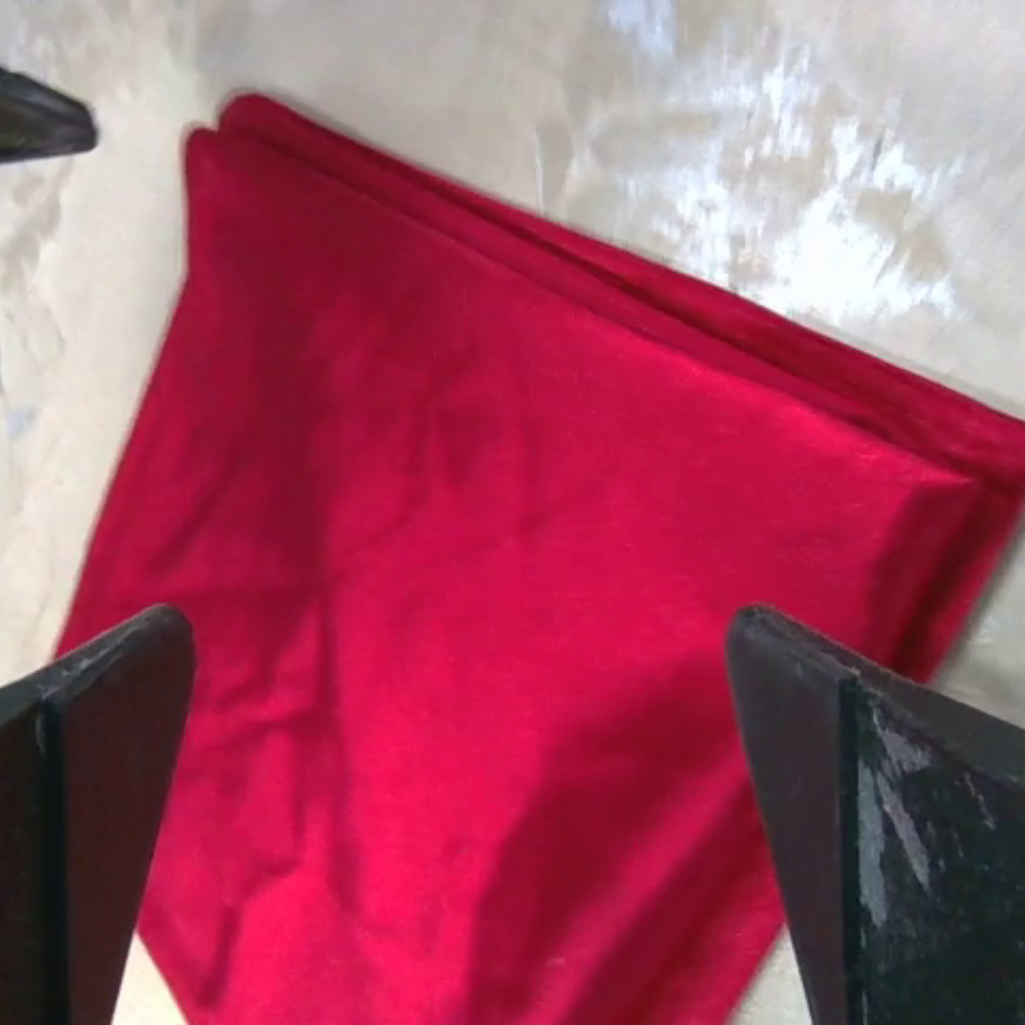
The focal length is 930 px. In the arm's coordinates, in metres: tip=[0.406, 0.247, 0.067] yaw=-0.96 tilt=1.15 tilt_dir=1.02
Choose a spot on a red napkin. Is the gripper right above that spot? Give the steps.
Red napkin: at (498, 453)
Where the gripper would land: (636, 620)
Gap right in the image ≈ -0.034 m
Gap up in the image ≈ 0.039 m
Image right, in the arm's axes = (cos(yaw), sin(yaw)) = (cos(-0.96), sin(-0.96)) = (0.574, -0.819)
Image up, in the arm's axes = (-sin(yaw), cos(yaw)) = (0.819, 0.574)
Move = gap right × image right + gap up × image up = -0.034 × (0.574, -0.819) + 0.039 × (0.819, 0.574) = (0.012, 0.050) m
Goal = tip + move = (0.406, 0.247) + (0.012, 0.050) = (0.418, 0.297) m
Distance to move = √(0.012² + 0.050²) = 0.051 m
Lined up (within 0.02 m)? 0.051 ≥ 0.02, so no
